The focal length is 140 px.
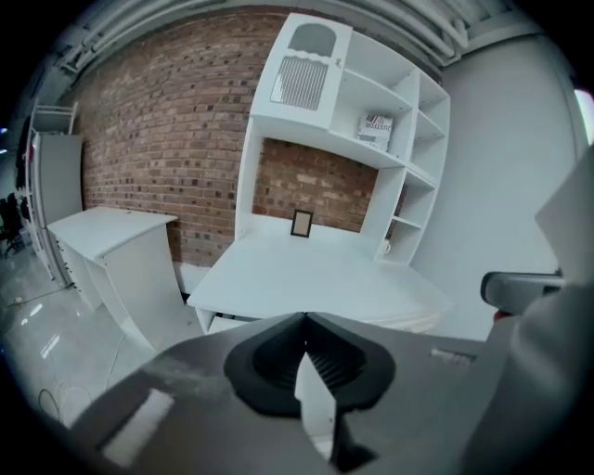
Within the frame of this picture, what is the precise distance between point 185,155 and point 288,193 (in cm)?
71.3

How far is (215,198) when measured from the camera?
78.6cm

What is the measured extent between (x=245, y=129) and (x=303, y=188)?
49.3 cm

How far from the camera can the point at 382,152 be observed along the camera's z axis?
19.44 inches

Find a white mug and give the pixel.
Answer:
[384, 246]

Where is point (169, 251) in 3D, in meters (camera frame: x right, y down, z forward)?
(-0.883, 0.079, 0.748)

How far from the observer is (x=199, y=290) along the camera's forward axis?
29.5 cm

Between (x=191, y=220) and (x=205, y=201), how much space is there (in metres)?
0.175

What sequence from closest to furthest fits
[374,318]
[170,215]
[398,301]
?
[374,318] → [398,301] → [170,215]

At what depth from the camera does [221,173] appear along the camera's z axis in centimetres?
73.2

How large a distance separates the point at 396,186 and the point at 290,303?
70.0 cm

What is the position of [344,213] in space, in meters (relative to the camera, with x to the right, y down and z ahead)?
(0.301, -0.176, 0.900)

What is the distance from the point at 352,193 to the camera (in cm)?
85.2

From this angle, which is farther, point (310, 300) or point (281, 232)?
point (281, 232)

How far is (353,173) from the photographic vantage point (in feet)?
2.626

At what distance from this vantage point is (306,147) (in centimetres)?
72.0

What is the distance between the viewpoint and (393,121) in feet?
1.792

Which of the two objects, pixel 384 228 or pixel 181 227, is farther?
pixel 181 227
